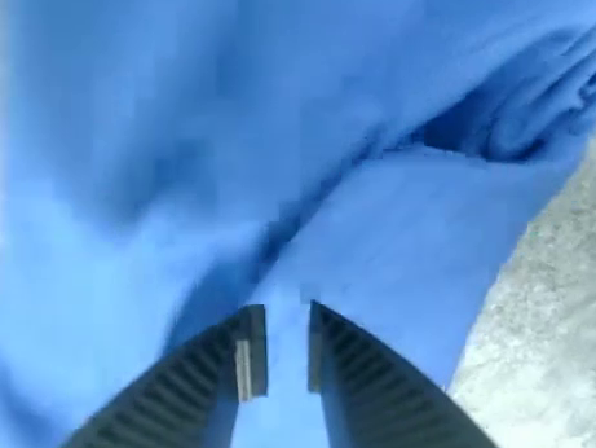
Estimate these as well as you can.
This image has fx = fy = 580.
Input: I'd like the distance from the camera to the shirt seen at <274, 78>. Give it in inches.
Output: I'd estimate 5.2in.
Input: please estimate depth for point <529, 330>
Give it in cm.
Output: 18.3cm or so.
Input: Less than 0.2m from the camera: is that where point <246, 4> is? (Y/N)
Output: Y
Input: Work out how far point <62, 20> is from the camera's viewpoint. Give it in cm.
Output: Around 13.0cm.
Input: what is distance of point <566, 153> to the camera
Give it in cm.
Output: Its depth is about 15.2cm.
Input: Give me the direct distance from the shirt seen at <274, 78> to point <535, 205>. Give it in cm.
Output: 7.9cm or so.
